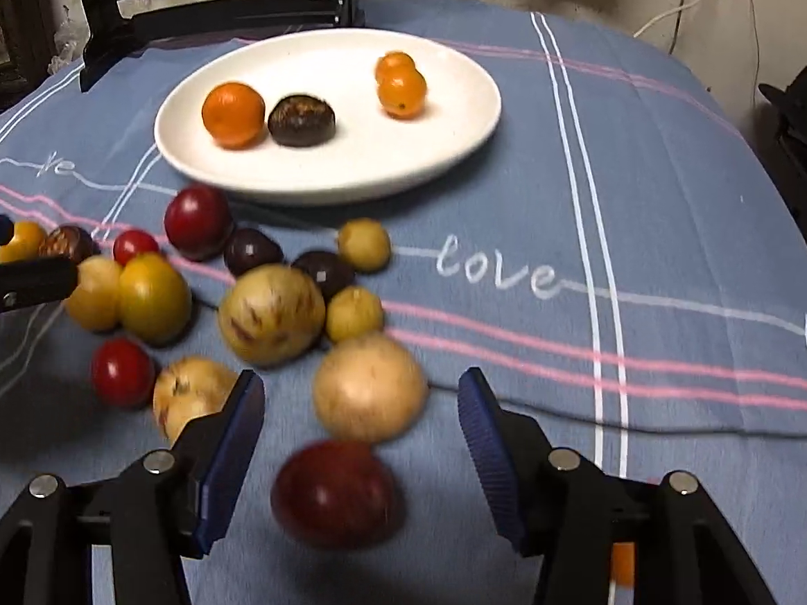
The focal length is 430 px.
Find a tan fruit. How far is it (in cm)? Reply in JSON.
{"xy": [369, 389], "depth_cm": 14.9}
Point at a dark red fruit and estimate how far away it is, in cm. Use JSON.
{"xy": [335, 494], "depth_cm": 11.9}
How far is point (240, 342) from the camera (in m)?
0.162
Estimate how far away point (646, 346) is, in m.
0.173
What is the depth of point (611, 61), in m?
0.368
